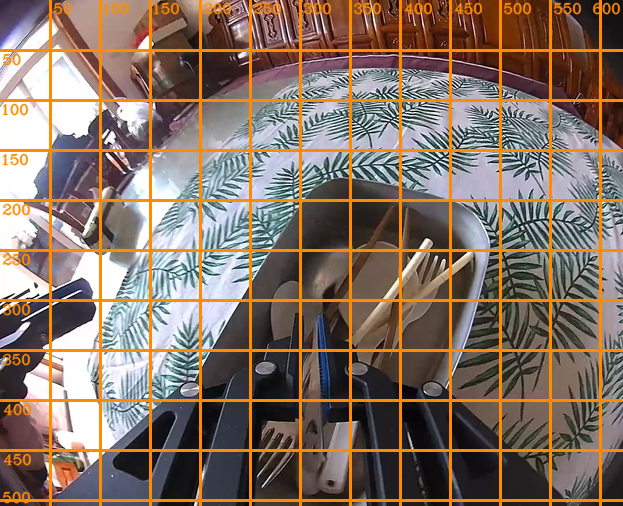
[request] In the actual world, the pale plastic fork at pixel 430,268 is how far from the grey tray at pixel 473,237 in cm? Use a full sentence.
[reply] A string stretched from the pale plastic fork at pixel 430,268 to the grey tray at pixel 473,237 would measure 3.5 cm.
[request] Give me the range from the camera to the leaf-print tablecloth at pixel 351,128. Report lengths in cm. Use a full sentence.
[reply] The leaf-print tablecloth at pixel 351,128 has a depth from the camera of 27.9 cm.
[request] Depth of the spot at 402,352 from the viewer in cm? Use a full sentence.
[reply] The spot at 402,352 has a depth from the camera of 14.2 cm.
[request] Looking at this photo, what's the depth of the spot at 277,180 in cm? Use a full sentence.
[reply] Looking through the camera, the spot at 277,180 is about 26.8 cm away.
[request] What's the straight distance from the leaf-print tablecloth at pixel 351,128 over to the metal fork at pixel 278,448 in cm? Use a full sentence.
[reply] Taking depth into account, the leaf-print tablecloth at pixel 351,128 and the metal fork at pixel 278,448 are 34.7 cm apart.
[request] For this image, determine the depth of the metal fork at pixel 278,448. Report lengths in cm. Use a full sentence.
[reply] The distance from the camera to the metal fork at pixel 278,448 comes out to 12.3 cm.
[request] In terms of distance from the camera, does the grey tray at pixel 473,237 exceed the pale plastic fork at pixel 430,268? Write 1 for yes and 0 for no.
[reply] 0
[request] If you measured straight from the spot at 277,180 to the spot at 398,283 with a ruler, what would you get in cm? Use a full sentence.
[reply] From the spot at 277,180 to the spot at 398,283 it is 19.5 cm.
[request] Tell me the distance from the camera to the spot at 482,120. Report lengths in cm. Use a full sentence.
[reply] The camera sees the spot at 482,120 at a depth of 21.7 cm.
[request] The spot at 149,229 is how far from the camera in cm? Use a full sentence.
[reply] From the viewpoint of this photo, the spot at 149,229 is 33.6 cm away.
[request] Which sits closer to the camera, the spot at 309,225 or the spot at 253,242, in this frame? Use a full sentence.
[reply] Between the spot at 309,225 and the spot at 253,242, the one closer to the camera is the spot at 309,225.
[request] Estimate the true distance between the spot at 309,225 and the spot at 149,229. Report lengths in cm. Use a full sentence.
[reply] The vector from the spot at 309,225 to the spot at 149,229 has a length of 32.1 cm.
